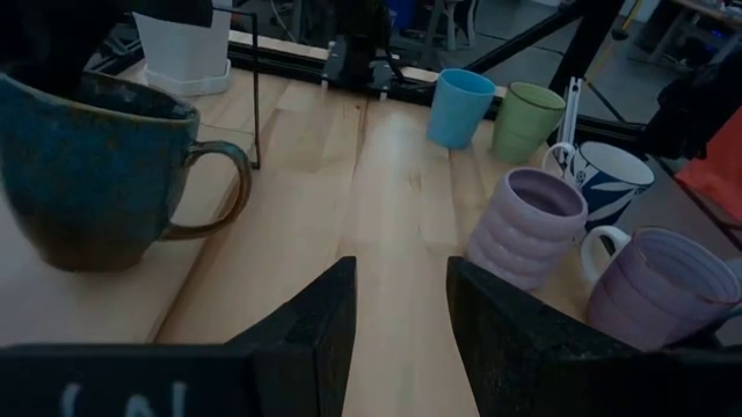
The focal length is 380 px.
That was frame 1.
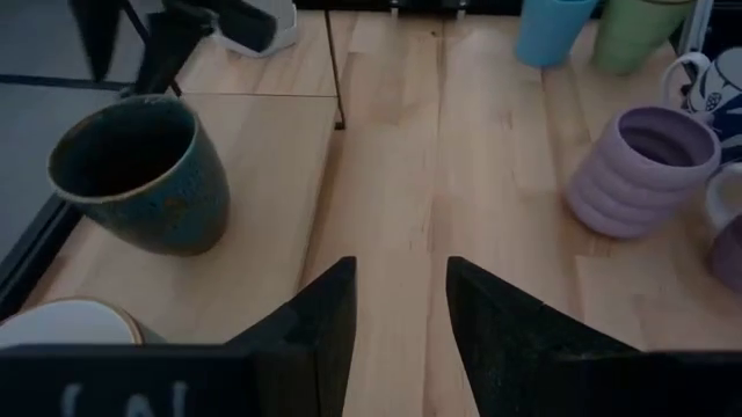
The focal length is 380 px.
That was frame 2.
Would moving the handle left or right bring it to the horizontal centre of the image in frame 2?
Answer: left
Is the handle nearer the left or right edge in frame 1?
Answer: left
